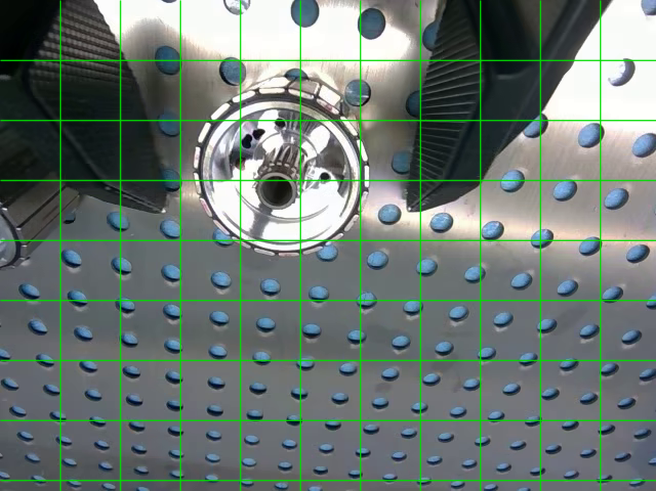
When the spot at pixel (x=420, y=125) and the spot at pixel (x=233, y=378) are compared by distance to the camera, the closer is the spot at pixel (x=420, y=125).
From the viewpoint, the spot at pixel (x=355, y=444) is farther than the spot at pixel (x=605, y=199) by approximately 56 mm.
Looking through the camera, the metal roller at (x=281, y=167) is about 85 mm away.
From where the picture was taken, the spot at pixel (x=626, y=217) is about 117 mm away.
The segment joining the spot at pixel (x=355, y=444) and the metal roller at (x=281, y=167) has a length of 133 mm.
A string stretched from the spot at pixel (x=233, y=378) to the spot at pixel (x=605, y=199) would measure 136 mm.
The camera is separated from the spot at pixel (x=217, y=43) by 97 mm.
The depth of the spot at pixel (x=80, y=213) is 119 mm.
